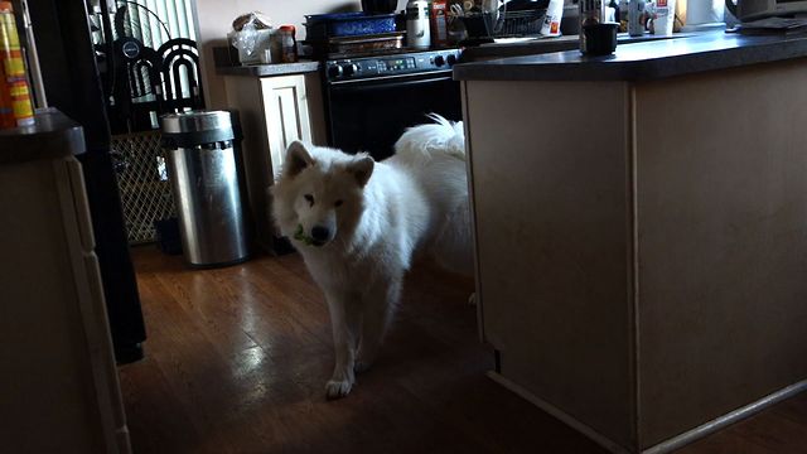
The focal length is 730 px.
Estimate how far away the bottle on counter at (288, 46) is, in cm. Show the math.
Opposite edges: (286, 24), (289, 62)
Actual size ≈ 18.6 cm
Size in the image = √((289 − 286)² + (62 − 24)²) = 38 px
Depth = focal length × actual size ÷ size in the image = 730 × 18.6 ÷ 38 = 357.3 cm
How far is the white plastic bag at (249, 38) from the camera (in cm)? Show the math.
Opposite edges: (252, 11), (252, 64)
Actual size ≈ 26.2 cm
Size in the image = 64 − 11 = 53 px
Depth = focal length × actual size ÷ size in the image = 730 × 26.2 ÷ 53 = 360.9 cm
